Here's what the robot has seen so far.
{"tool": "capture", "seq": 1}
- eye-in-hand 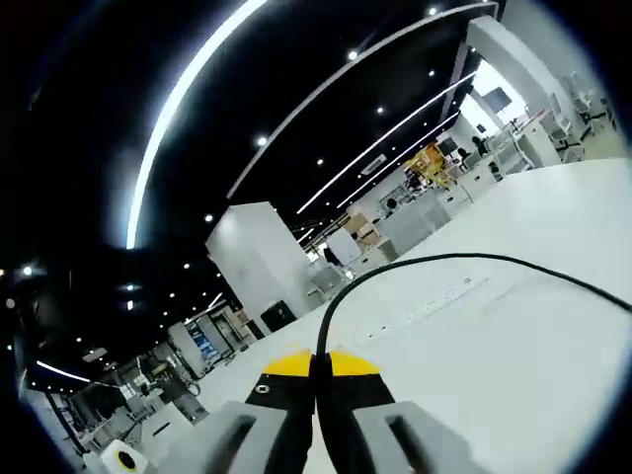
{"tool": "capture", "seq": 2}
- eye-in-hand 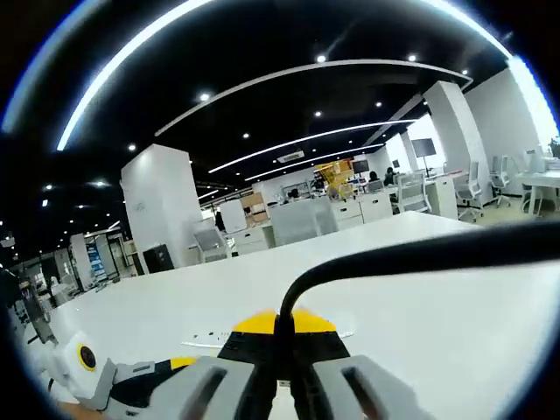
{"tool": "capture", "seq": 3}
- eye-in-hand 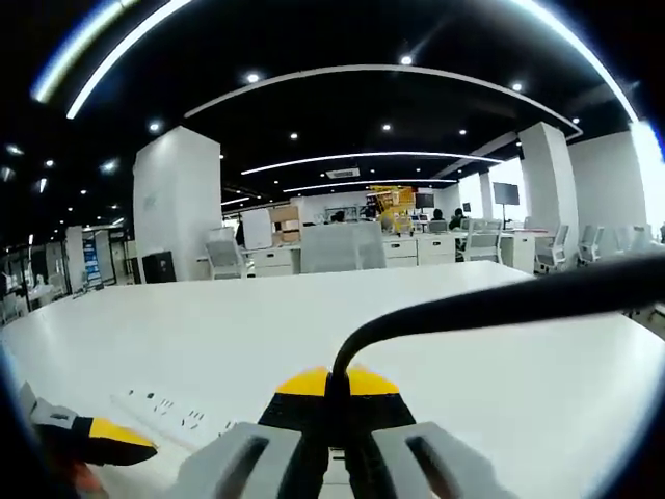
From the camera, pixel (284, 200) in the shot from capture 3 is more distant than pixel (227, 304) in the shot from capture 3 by 4.76 meters.
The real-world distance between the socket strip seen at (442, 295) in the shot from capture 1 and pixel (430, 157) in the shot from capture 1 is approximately 2.31 meters.
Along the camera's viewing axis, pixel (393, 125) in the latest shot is 3.46 meters out.
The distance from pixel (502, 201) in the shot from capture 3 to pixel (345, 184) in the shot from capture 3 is 3.55 meters.
